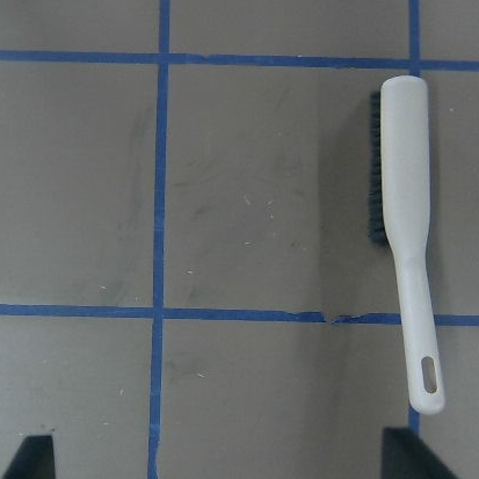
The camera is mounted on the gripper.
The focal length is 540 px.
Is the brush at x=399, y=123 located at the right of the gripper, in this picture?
yes
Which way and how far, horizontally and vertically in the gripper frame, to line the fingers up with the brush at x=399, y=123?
right by 17.2 centimetres / up by 13.2 centimetres
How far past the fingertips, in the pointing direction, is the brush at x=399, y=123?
30.3 centimetres
